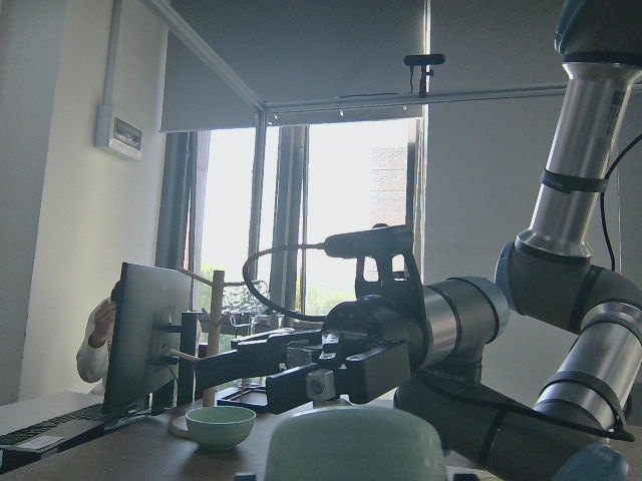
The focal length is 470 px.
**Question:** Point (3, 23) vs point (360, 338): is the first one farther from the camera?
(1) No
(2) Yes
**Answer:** (2)

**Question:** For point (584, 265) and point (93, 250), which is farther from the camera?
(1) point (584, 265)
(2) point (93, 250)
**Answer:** (2)

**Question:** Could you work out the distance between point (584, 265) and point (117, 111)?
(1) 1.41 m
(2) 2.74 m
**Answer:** (2)

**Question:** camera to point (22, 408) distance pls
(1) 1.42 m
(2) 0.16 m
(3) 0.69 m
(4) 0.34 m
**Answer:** (1)

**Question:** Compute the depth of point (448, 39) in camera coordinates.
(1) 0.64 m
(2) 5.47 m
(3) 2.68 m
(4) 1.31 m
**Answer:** (3)

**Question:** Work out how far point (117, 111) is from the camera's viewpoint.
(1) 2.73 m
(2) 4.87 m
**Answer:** (1)

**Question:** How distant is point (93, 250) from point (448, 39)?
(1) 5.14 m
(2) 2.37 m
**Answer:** (2)

